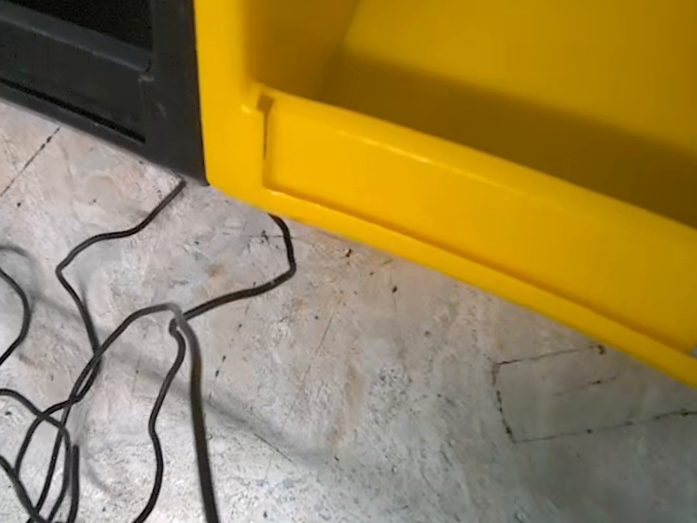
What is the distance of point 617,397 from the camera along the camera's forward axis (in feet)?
0.500

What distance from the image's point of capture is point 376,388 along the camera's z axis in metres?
0.159

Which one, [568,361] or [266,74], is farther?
[568,361]

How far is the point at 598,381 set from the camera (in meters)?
0.153

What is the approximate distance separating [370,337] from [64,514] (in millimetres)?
105

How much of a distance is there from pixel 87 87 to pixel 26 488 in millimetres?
116

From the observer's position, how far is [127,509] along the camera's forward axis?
164 millimetres

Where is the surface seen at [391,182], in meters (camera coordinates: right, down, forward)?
(0.008, -0.015, 0.123)

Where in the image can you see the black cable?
(203, 449)

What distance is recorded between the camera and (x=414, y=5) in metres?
0.165

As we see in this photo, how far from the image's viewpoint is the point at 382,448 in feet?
0.516

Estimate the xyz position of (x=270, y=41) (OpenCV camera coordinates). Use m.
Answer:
(-0.016, -0.042, 0.122)

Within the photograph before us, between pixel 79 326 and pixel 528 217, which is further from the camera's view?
pixel 79 326

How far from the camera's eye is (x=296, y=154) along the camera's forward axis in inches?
4.97

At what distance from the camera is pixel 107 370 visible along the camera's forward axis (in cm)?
17.0

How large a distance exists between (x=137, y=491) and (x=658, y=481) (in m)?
0.133

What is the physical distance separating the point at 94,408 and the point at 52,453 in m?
0.020
